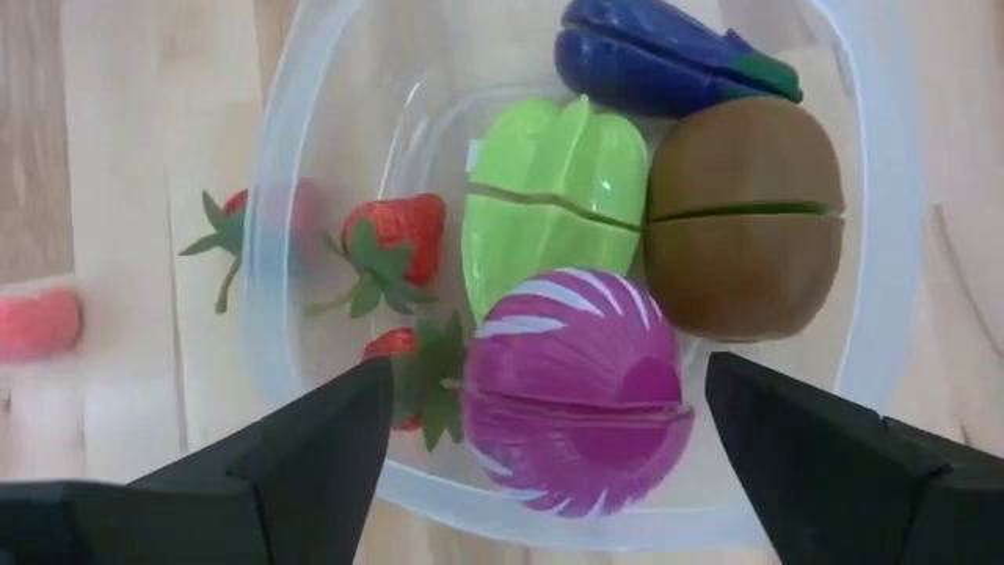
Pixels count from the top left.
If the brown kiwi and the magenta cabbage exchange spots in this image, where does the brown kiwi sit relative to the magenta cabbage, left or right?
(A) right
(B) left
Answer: B
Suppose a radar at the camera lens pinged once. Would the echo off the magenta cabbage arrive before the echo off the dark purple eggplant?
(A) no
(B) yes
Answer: B
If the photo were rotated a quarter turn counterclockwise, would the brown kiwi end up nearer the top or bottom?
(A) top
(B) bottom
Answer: A
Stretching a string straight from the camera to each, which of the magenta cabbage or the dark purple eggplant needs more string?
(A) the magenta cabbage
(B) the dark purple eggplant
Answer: B
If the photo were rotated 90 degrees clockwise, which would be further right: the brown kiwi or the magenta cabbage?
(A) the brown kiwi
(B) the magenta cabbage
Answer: A
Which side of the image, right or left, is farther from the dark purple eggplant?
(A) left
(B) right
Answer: A
